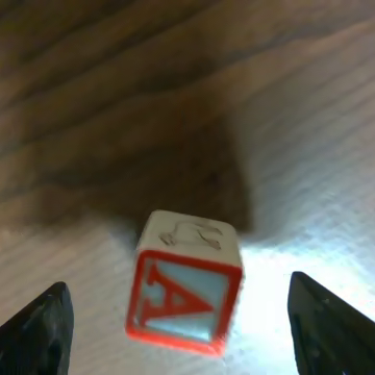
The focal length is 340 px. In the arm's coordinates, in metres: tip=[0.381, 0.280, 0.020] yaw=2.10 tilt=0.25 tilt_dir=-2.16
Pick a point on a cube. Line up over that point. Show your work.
Cube: at (191, 273)
Spot straight below the gripper: (170, 310)
Offset right in the picture ~ 0.006 m
Offset up in the picture ~ 0.012 m
Picture right, in the arm's axes = (cos(yaw), sin(yaw)) = (cos(2.10), sin(2.10)) = (-0.505, 0.863)
Picture up, in the arm's axes = (-sin(yaw), cos(yaw)) = (-0.863, -0.505)
Move = offset right * picture right + offset up * picture up = 0.006 * (-0.505, 0.863) + 0.012 * (-0.863, -0.505) = (-0.013, -0.001) m
Goal = tip + move = (0.381, 0.280) + (-0.013, -0.001) = (0.368, 0.279) m
Distance to move = sqrt((-0.013)**2 + (-0.001)**2) = 0.013 m
Lined up already (within 0.02 m)? 0.013 < 0.02, so yes
